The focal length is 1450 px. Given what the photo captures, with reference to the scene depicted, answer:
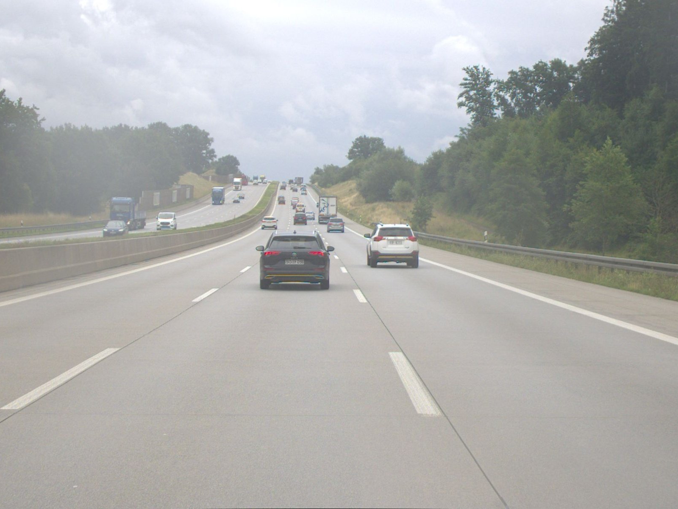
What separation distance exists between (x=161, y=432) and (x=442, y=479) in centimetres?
271

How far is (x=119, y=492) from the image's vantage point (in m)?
8.47

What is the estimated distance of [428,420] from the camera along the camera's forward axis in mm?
11891

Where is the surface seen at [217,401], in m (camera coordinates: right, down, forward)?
(-1.08, 1.30, 12.95)

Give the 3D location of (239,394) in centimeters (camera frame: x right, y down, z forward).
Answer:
(-92, 129, 1344)

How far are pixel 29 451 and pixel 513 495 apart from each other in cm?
340

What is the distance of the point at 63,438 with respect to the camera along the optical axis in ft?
34.7

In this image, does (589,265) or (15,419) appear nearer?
(15,419)

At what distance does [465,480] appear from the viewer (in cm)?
896

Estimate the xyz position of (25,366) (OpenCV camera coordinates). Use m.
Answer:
(-3.42, 1.22, 15.83)

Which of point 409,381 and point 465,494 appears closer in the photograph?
point 465,494

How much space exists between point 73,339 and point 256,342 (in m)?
2.52

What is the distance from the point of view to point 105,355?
1717 cm

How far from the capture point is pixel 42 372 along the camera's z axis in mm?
15175

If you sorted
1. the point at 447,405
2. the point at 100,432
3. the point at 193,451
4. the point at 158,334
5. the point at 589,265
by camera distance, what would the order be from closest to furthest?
the point at 193,451 < the point at 100,432 < the point at 447,405 < the point at 158,334 < the point at 589,265

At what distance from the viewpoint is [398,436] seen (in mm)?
10888

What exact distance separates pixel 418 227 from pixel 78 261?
14312mm

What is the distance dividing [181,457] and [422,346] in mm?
9521

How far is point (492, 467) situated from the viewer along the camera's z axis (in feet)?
31.0

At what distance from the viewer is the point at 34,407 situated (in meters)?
12.4

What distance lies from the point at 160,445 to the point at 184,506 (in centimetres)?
223

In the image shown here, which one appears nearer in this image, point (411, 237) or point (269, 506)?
point (269, 506)

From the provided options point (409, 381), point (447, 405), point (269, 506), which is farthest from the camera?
point (409, 381)
